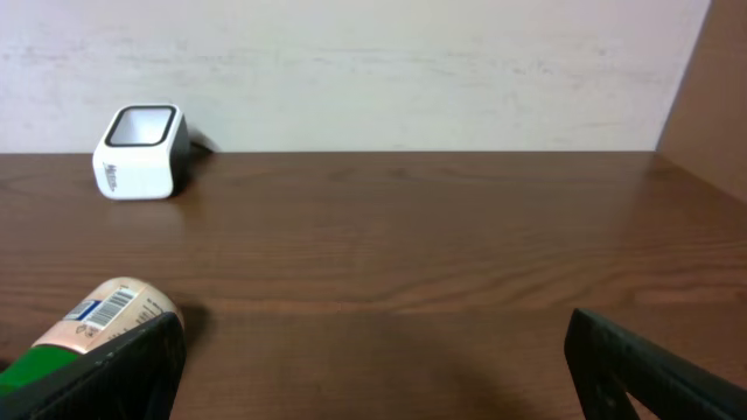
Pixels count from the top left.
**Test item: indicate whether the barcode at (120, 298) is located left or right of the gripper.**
For the barcode at (120, 298), it's left.

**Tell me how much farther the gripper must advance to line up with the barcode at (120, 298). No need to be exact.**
About 5 in along the axis.

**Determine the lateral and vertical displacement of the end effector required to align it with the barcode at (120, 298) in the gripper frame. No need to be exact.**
The gripper should go 6 in left and 3 in down.

